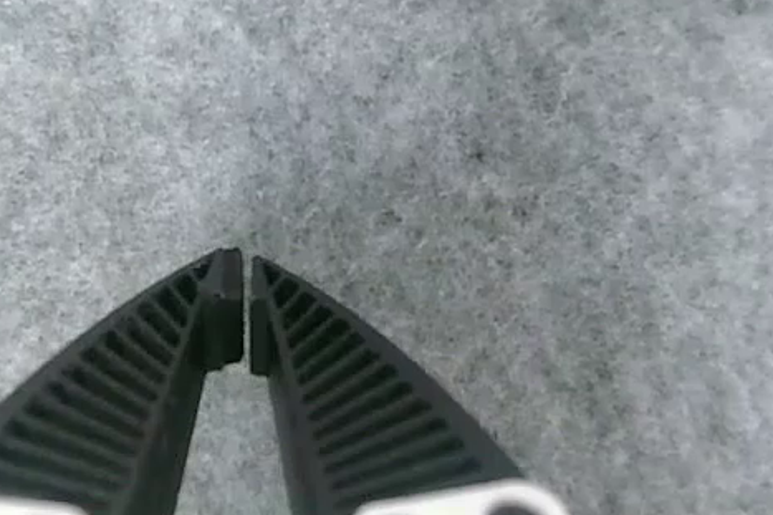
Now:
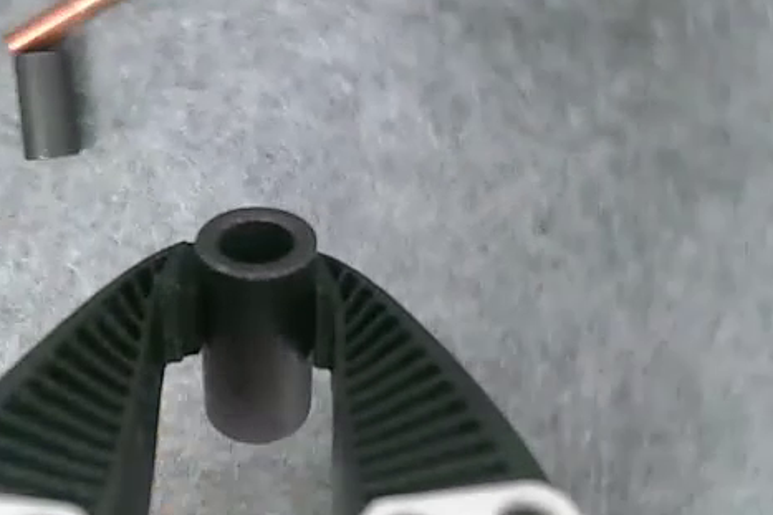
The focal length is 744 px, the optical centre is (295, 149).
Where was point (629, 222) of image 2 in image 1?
[620, 104]
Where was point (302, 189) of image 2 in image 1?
[52, 191]
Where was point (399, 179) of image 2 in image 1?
[214, 131]
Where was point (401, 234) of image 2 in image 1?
[241, 224]
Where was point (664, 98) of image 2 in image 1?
out of view
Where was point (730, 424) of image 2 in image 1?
out of view
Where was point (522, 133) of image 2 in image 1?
[396, 4]
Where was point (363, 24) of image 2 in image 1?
out of view
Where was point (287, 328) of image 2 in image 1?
moved
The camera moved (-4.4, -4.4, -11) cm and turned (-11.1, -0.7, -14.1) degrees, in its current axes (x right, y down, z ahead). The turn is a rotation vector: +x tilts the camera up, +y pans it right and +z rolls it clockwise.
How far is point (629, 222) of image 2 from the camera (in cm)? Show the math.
Match in image 1: (620, 104)
Lens distortion: small
Corrected for the turn = (620, 104) rotated by (11.1, 0.7, 14.1) degrees = (657, 42)
Disparity in y = 42 - 222 = -180 px
Pixels from centre = 42 - 149 = -107 px
Depth = (focal length · move down - pixels from centre · move ahead) / disparity = (744 · (-4.4) - (-107) · (-11)) / (-180) = (-3273.6 - 1177) / (-180) = -4450.6 / (-180) = 24.7 cm
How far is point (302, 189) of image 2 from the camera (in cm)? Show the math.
Match in image 1: (52, 191)
Lens distortion: small
Corrected for the turn = (52, 191) rotated by (11.1, 0.7, 14.1) degrees = (73, -13)
Disparity in x = 73 - 302 = -229 px
Pixels from centre = 73 - 295 = -222 px
Depth = (focal length · move right - pixels from centre · move ahead) / disparity = (744 · (-4.4) - (-222) · (-11)) / (-229) = (-3273.6 - 2442) / (-229) = -5715.6 / (-229) = 25.0 cm
